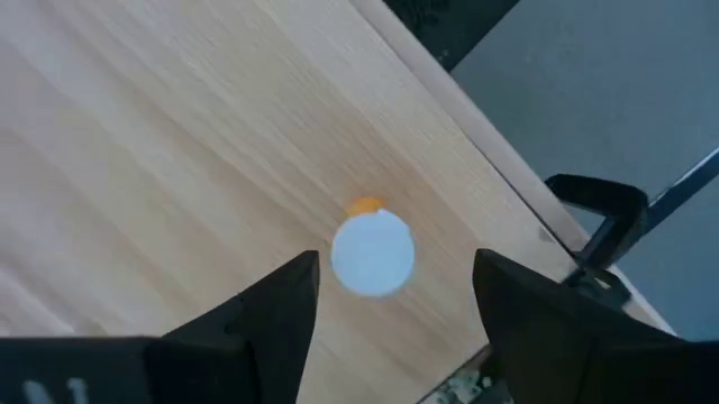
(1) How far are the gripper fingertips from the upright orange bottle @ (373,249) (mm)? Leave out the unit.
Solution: 9
